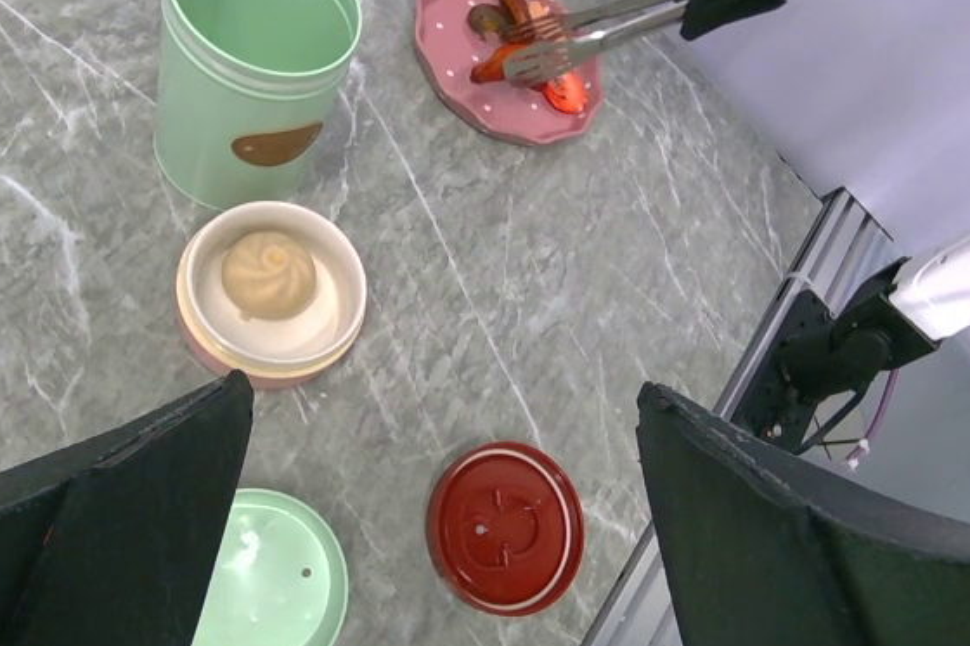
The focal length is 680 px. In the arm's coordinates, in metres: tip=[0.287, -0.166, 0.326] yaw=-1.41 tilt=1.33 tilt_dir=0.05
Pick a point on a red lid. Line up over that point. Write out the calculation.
Red lid: at (503, 506)
Spot straight below the gripper: (256, 531)
Error right in the image ≈ 0.169 m
Error up in the image ≈ 0.029 m
Image right, in the arm's axes = (cos(yaw), sin(yaw)) = (cos(-1.41), sin(-1.41)) = (0.160, -0.987)
Image up, in the arm's axes = (-sin(yaw), cos(yaw)) = (0.987, 0.160)
Move = error right * image right + error up * image up = 0.169 * (0.160, -0.987) + 0.029 * (0.987, 0.160) = (0.056, -0.162) m
Goal = tip + move = (0.287, -0.166) + (0.056, -0.162) = (0.343, -0.328) m
Distance to move = sqrt(0.056^2 + (-0.162)^2) = 0.171 m
Lined up already (within 0.02 m)? 0.171 >= 0.02, so no
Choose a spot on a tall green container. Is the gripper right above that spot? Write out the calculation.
Tall green container: at (260, 9)
Spot straight below the gripper: (256, 531)
Error right in the image ≈ -0.052 m
Error up in the image ≈ 0.306 m
Image right, in the arm's axes = (cos(yaw), sin(yaw)) = (cos(-1.41), sin(-1.41)) = (0.160, -0.987)
Image up, in the arm's axes = (-sin(yaw), cos(yaw)) = (0.987, 0.160)
Move = error right * image right + error up * image up = -0.052 * (0.160, -0.987) + 0.306 * (0.987, 0.160) = (0.294, 0.100) m
Goal = tip + move = (0.287, -0.166) + (0.294, 0.100) = (0.581, -0.066) m
Distance to move = sqrt(0.294^2 + 0.100^2) = 0.311 m
Lined up (within 0.02 m)? 0.311 >= 0.02, so no
